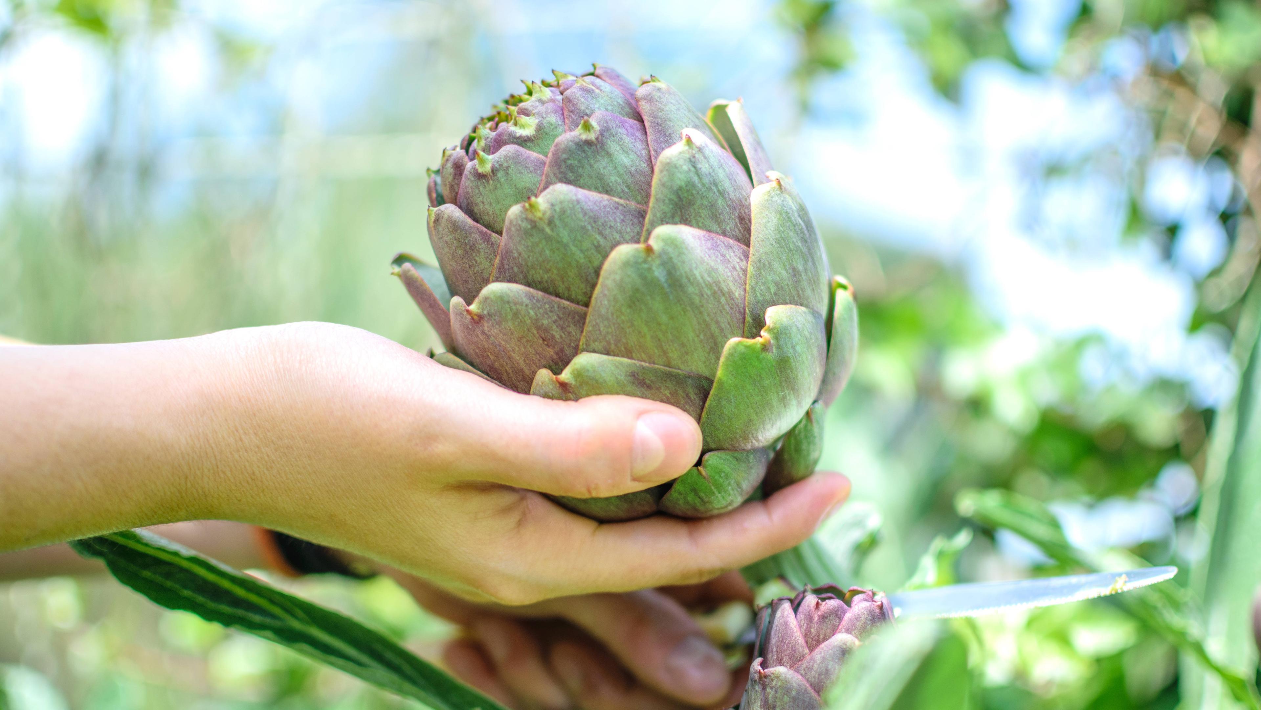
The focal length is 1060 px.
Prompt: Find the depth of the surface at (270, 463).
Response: About 26.4 centimetres

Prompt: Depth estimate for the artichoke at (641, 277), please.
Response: About 26.2 centimetres

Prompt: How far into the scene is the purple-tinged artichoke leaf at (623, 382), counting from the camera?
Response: About 26.8 centimetres

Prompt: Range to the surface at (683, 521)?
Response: About 30.1 centimetres

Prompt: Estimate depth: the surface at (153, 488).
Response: About 25.7 centimetres

